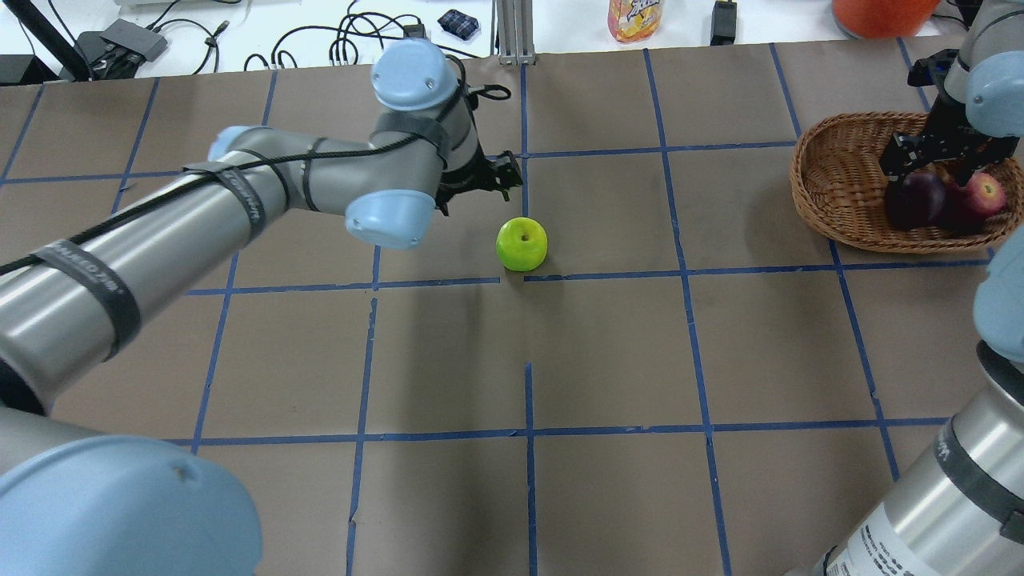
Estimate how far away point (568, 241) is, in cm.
90.6
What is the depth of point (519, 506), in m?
0.744
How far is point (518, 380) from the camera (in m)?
0.821
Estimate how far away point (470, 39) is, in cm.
121.6
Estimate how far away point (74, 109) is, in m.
1.092
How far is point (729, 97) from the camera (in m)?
1.011
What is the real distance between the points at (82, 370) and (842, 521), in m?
0.821
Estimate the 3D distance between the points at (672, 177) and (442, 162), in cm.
53.3
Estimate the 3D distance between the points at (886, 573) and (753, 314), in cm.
48.4
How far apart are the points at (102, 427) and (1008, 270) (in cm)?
105.0
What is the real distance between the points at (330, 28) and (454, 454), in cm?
99.2
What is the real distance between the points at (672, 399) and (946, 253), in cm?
46.3
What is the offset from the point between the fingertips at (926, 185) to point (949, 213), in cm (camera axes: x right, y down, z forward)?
4.8, 3.9, 1.8
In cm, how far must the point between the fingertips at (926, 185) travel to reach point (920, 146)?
9.8
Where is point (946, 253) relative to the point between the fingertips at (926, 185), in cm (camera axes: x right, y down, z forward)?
3.1, 10.0, 0.3
